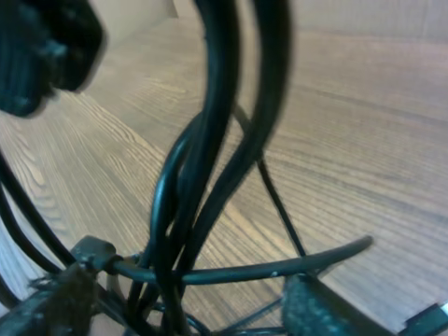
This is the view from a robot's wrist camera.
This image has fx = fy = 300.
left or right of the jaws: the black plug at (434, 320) Right.
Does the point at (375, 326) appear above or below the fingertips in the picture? Below.
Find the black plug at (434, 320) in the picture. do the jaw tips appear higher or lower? Higher.
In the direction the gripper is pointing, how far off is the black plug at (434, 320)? 6.2 centimetres.
